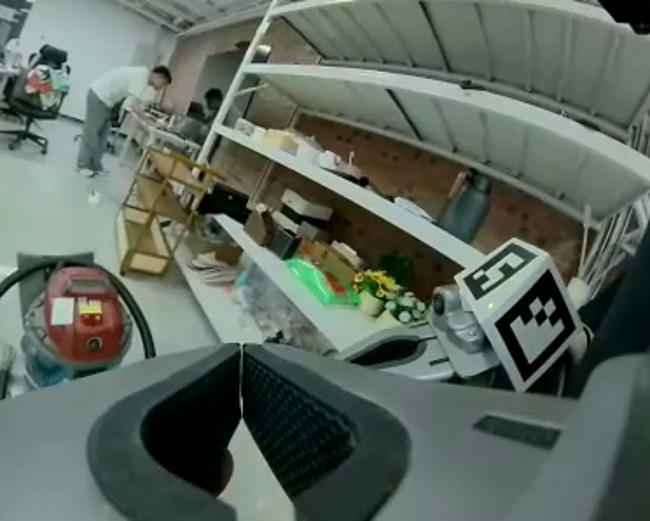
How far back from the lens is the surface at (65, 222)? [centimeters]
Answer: 124cm or so.
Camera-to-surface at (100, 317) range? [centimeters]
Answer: Around 55cm.
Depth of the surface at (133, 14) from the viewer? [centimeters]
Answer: It's about 288cm away.
